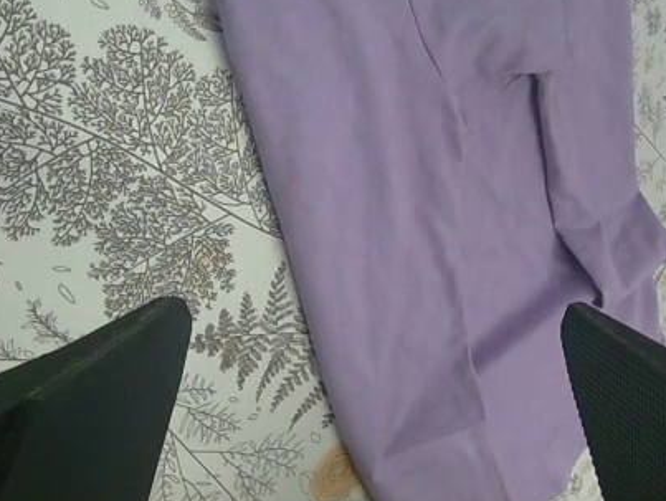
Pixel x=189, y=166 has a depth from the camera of 25 centimeters.
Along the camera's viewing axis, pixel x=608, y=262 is 45 centimeters out.
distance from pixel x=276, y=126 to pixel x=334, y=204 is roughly 5 centimeters
